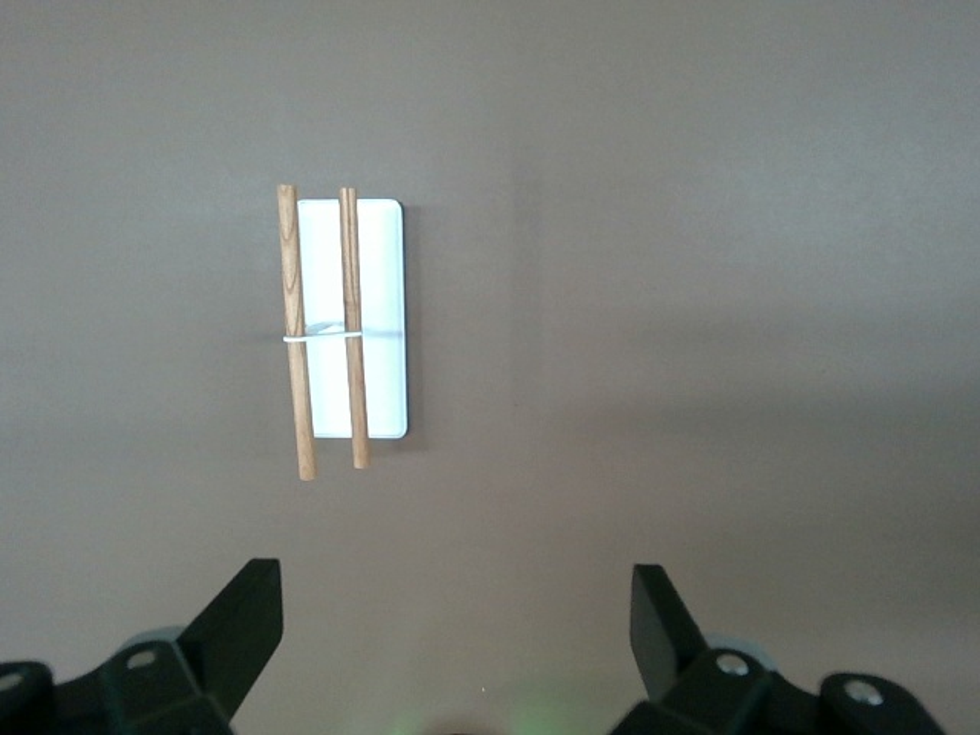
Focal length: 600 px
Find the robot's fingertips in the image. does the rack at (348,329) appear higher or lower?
higher
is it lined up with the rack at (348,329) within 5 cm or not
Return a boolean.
false
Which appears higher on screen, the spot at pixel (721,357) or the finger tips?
the spot at pixel (721,357)
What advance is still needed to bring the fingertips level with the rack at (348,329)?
approx. 34.2 cm
